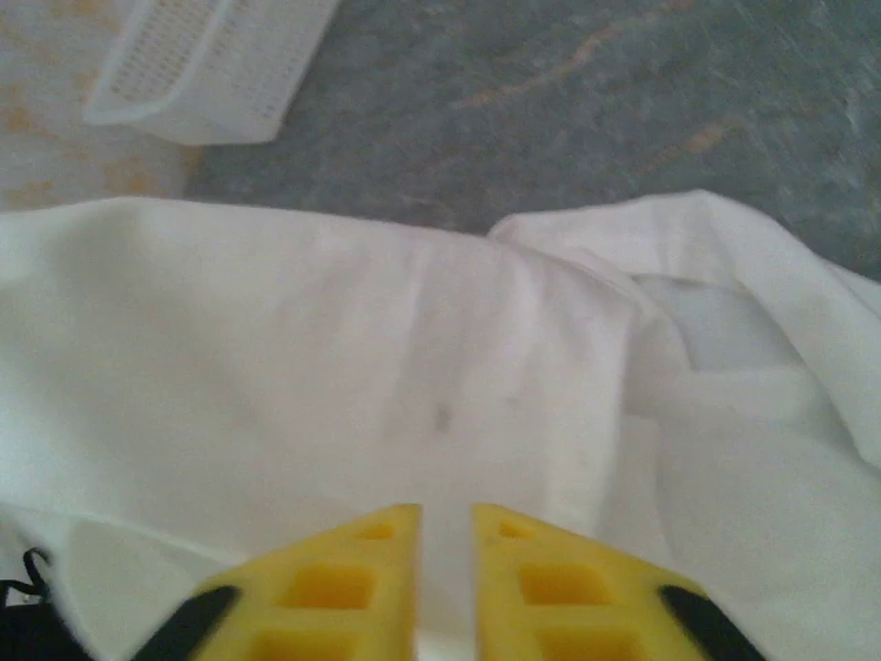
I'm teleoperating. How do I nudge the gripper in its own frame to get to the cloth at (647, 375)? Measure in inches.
Right: 3.6 in; down: 2.2 in; forward: 5.7 in.

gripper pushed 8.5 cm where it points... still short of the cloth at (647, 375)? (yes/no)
Yes.

